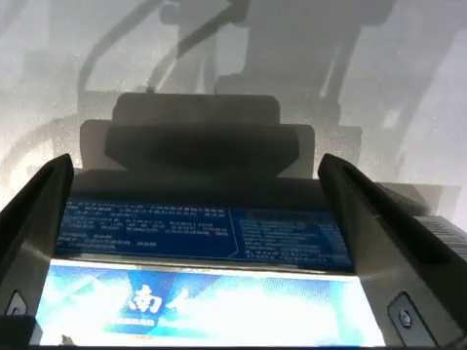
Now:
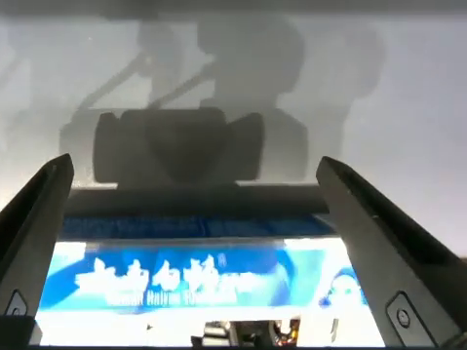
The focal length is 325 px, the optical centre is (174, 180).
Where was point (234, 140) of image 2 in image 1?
[275, 122]
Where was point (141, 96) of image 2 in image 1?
[156, 62]
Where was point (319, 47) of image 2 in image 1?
out of view
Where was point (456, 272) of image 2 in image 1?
on the gripper
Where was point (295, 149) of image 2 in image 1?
[356, 135]
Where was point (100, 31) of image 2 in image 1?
out of view
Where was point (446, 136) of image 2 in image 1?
out of view
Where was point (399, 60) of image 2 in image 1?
out of view
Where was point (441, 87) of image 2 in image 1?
out of view
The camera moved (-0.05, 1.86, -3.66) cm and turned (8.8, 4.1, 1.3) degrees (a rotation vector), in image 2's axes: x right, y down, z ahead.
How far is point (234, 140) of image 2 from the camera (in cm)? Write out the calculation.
Match in image 1: (275, 122)
Lens distortion: small
Without the rotation = (275, 122) rotated by (-8.8, -4.1, -1.3) degrees = (248, 171)
Disparity in y = 171 − 140 = 31 px
Pixels from centre = 171 − 180 = -9 px
Depth = (focal length × move down − pixels from centre × move ahead) / disparity = (325 × 1.86 − (-9) × (-3.66)) / 31 = (604.5 − 32.94) / 31 = 571.56 / 31 = 18.4 cm
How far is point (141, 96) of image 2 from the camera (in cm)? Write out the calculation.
Match in image 1: (156, 62)
Lens distortion: small
Without the rotation = (156, 62) rotated by (-8.8, -4.1, -1.3) degrees = (132, 116)
Disparity in y = 116 − 96 = 20 px
Pixels from centre = 116 − 180 = -64 px
Depth = (focal length × move down − pixels from centre × move ahead) / disparity = (325 × 1.86 − (-64) × (-3.66)) / 20 = (604.5 − 234.24) / 20 = 370.26 / 20 = 18.5 cm
